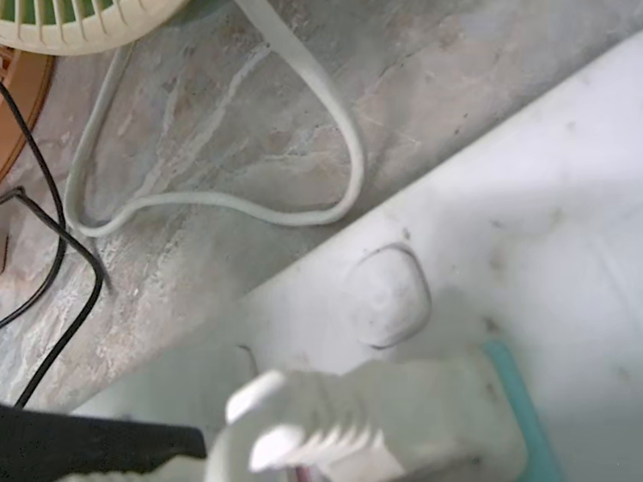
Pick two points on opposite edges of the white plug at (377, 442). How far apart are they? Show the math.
Actual size ≈ 4.2 cm
Edges: (251, 457), (519, 427)
Size in the image = √((519 - 251)² + (457 - 427)²) = 270 px
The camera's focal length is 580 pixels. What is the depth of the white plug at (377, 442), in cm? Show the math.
Depth = focal length × actual size / size in the image = 580 × 4.2 / 270 = 9.0 cm
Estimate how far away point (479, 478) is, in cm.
9.0
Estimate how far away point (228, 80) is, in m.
0.225
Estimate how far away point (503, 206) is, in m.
0.103
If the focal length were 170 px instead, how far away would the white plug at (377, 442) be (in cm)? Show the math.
Depth = focal length × actual size / size in the image = 170 × 4.2 / 270 = 2.6 cm
